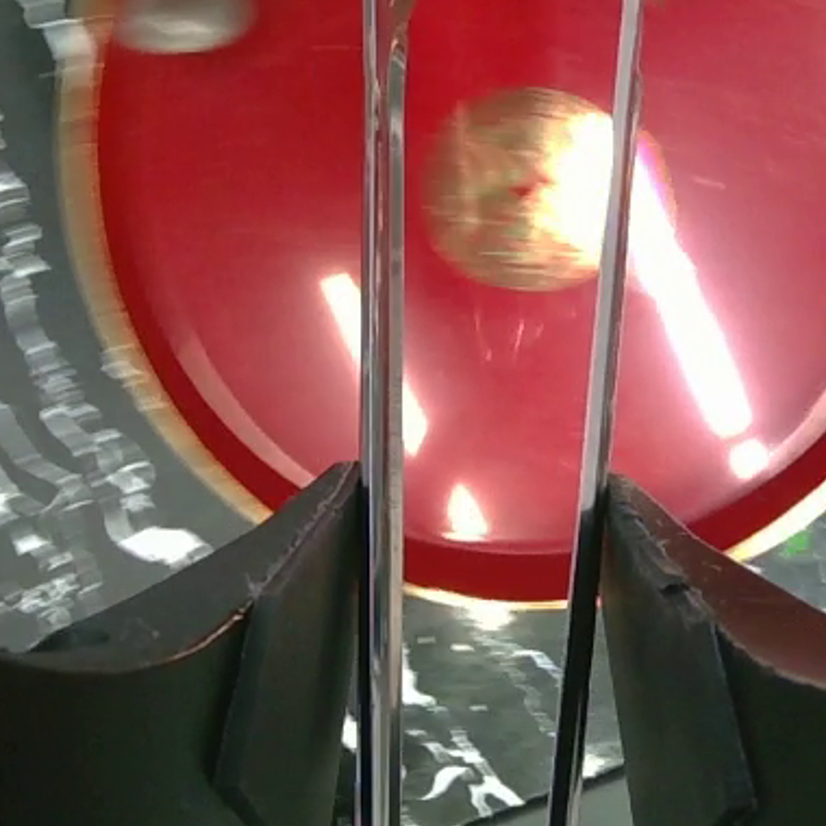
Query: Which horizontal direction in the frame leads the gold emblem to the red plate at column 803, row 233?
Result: Right.
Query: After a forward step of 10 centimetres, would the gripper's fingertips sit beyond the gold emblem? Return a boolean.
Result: False
